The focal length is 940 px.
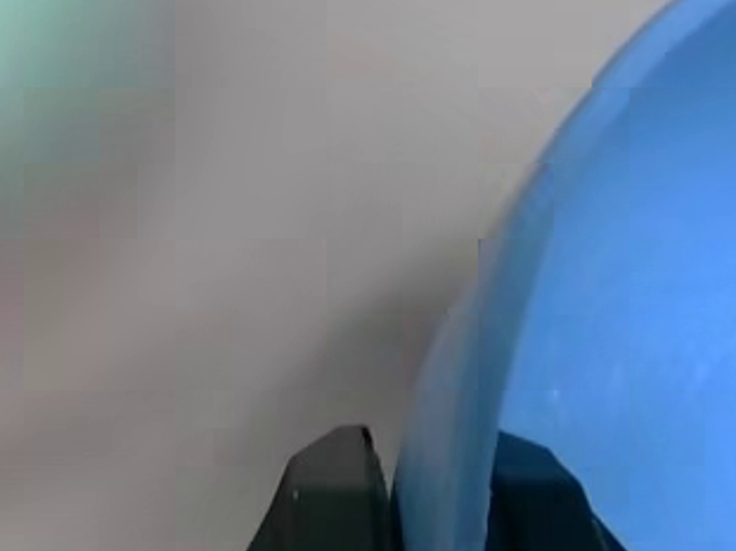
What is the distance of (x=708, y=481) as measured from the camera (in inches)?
5.29

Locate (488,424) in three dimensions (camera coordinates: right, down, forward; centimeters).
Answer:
(0.9, 1.1, 6.7)

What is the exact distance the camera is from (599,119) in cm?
7.3

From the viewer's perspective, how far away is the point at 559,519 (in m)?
0.071

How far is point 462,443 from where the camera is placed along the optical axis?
0.219 ft

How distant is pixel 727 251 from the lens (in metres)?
0.134

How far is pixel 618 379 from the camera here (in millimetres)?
129

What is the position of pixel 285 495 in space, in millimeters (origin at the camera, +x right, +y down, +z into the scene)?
(-7, 18, 75)

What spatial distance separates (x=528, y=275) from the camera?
0.069 metres

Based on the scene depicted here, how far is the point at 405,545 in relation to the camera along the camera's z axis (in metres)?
0.071

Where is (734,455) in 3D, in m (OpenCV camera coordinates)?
(0.053, 0.026, 0.137)

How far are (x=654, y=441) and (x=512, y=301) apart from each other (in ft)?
0.238

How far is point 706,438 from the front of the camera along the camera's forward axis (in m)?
0.135
